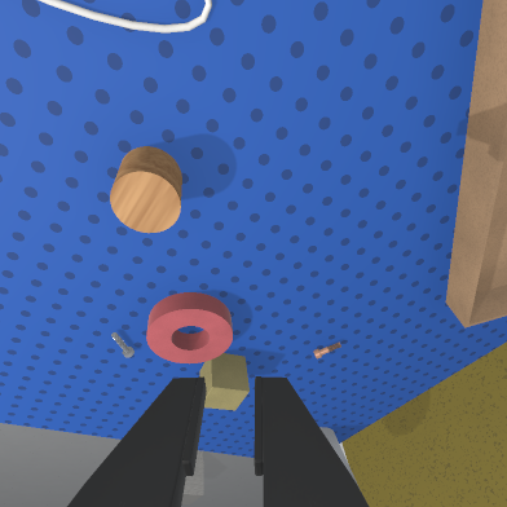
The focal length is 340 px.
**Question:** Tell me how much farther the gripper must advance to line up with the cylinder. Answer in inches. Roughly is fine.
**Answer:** 4

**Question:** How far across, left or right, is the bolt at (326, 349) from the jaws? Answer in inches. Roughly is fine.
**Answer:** right: 3

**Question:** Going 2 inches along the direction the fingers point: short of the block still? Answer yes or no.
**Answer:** Yes.

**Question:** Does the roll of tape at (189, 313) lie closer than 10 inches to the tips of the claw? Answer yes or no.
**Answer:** Yes.

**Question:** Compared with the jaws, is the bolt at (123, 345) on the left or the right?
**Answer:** left

